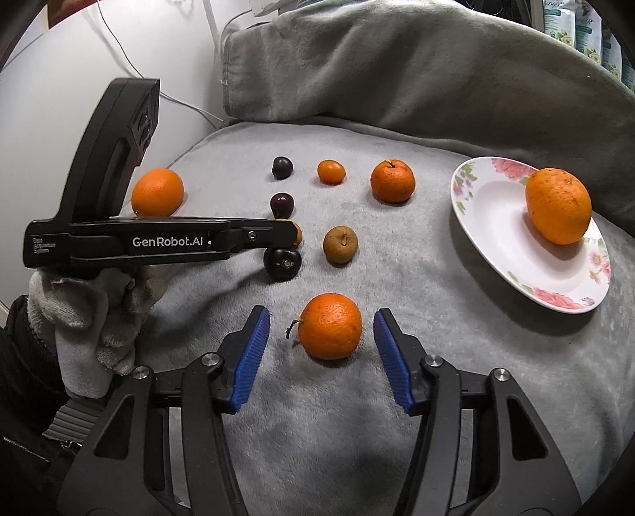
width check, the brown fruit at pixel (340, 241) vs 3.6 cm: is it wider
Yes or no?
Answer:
No.
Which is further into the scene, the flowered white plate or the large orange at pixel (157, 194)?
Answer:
The large orange.
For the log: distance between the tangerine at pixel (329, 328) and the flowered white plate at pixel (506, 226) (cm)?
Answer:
18.1 cm.
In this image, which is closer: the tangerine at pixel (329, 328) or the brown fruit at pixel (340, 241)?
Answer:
The tangerine.
